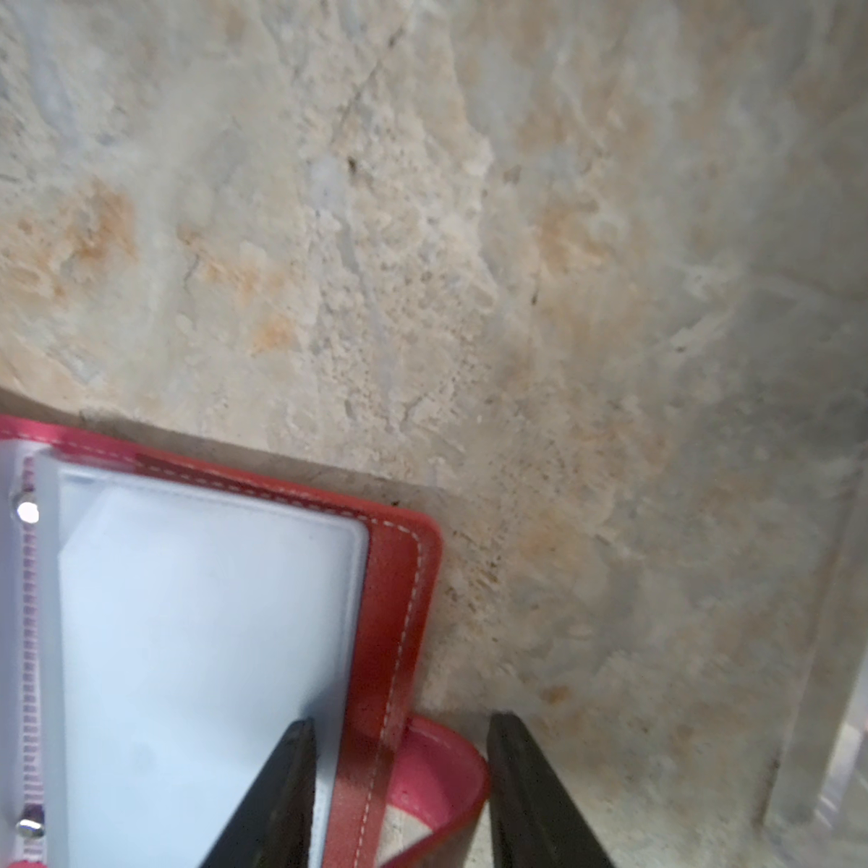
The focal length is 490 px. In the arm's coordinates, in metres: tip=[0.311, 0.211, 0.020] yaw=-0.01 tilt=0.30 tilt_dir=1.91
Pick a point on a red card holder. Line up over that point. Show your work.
Red card holder: at (409, 764)
Going straight down, the gripper lands at: (399, 724)
Gap right in the image ≈ 0.002 m
Gap up in the image ≈ -0.009 m
Image right, in the arm's axes = (cos(yaw), sin(yaw)) = (cos(-0.01), sin(-0.01)) = (1.000, -0.010)
Image up, in the arm's axes = (-sin(yaw), cos(yaw)) = (0.010, 1.000)
Move = gap right * image right + gap up * image up = 0.002 * (1.000, -0.010) + (-0.009) * (0.010, 1.000) = (0.002, -0.009) m
Target = tip + move = (0.311, 0.211) + (0.002, -0.009) = (0.313, 0.202) m
Length of the move = sqrt(0.002^2 + (-0.009)^2) = 0.009 m
Lined up to begin with (within 0.02 m)? 0.009 < 0.02, so yes
